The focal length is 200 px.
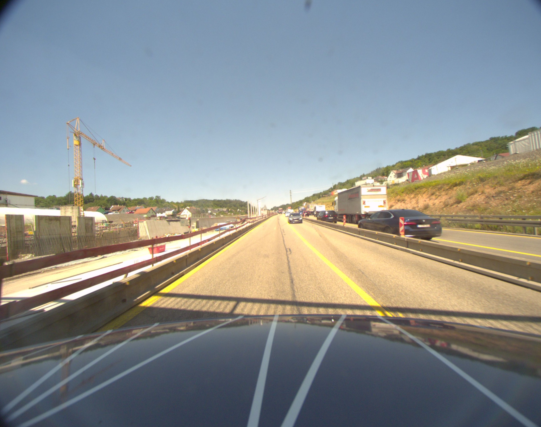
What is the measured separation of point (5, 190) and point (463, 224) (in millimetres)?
99782

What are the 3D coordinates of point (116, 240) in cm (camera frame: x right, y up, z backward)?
(-2903, -515, -3880)

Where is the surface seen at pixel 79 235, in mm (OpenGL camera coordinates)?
(-27940, -3307, -30352)

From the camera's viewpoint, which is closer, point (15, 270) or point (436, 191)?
point (15, 270)

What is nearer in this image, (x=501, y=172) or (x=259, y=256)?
(x=259, y=256)

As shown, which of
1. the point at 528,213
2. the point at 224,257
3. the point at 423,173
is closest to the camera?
the point at 224,257

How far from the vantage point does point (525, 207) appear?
12.5m

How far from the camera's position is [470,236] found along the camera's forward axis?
10408mm

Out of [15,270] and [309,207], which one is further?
[309,207]

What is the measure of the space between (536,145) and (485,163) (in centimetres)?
479

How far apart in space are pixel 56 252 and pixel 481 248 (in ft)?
135

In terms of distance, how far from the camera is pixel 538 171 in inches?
537

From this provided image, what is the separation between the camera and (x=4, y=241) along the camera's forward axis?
24.5m

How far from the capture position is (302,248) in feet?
29.8

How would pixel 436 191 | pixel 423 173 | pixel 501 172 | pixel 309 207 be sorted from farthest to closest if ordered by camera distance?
pixel 309 207 > pixel 423 173 > pixel 436 191 > pixel 501 172

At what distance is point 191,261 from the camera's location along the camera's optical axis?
607 centimetres

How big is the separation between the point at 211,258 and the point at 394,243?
6954 millimetres

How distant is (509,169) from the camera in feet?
56.4

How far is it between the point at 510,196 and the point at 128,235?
55.0 meters

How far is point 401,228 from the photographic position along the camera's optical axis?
7.10m

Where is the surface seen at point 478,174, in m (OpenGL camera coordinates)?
(21.81, 4.07, -20.15)

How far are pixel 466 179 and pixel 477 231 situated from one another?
1401 centimetres

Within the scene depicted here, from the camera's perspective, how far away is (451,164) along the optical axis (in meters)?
41.6
